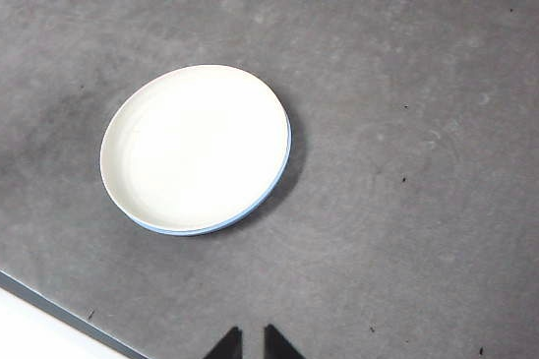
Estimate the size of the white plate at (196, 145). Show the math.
Real size: about 19.9 cm
Opposite edges: (128, 216), (262, 82)
Size in pixels = sqrt((262 - 128)^2 + (216 - 82)^2) = 190 px
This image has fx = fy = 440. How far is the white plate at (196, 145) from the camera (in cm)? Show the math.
Distance from the camera = focal length * real size / size in pixels = 440 * 19.9 / 190 = 46.1 cm
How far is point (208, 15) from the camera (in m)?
0.593
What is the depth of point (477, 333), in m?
0.348
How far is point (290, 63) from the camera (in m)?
0.520
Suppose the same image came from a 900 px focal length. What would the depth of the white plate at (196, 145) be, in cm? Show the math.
Distance from the camera = focal length * real size / size in pixels = 900 * 19.9 / 190 = 94.3 cm
